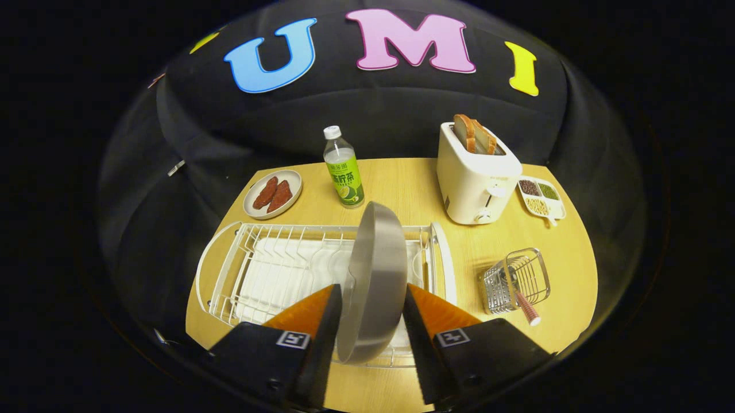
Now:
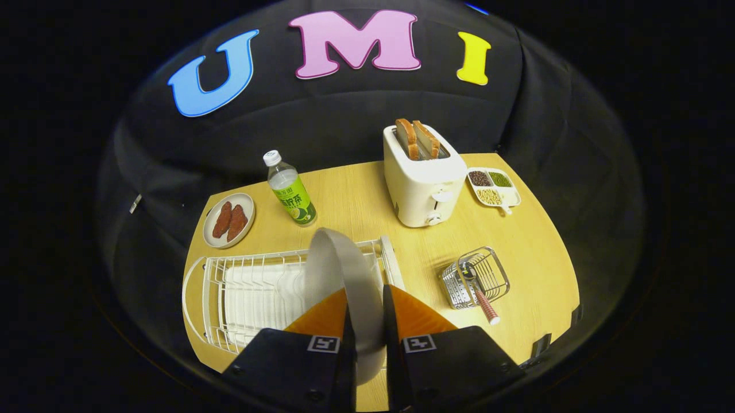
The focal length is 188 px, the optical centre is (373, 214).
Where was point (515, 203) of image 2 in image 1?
[561, 216]
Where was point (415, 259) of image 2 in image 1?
[458, 256]
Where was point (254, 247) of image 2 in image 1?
[294, 221]
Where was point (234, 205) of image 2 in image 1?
[281, 180]
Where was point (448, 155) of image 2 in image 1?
[503, 153]
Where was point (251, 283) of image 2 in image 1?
[282, 255]
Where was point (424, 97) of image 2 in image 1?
[479, 100]
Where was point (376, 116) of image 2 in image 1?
[432, 113]
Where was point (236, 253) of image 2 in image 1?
[275, 223]
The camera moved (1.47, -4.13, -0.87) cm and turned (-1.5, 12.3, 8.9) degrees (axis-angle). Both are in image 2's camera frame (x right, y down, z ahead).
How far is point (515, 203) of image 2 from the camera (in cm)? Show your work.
Match in image 1: (561, 216)
Lens distortion: too large to triangulate
Estimated depth ≈ 41.2 cm
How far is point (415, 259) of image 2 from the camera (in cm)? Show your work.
Match in image 1: (458, 256)
Lens distortion: too large to triangulate
Estimated depth ≈ 36.1 cm
